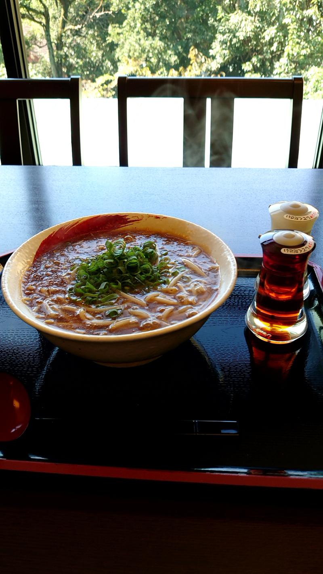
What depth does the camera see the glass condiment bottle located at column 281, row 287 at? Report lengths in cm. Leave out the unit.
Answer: 56.7
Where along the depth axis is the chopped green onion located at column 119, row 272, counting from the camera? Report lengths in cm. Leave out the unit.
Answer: 60.1
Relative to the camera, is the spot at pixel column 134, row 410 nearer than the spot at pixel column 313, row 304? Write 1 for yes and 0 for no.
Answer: 1
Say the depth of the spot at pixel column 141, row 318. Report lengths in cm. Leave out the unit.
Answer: 55.5
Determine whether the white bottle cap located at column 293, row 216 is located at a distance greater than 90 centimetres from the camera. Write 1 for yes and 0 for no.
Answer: 0
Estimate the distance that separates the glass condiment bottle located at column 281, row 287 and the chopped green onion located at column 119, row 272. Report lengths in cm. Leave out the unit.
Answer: 16.1
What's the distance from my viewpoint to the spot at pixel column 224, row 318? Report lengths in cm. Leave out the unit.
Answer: 62.0
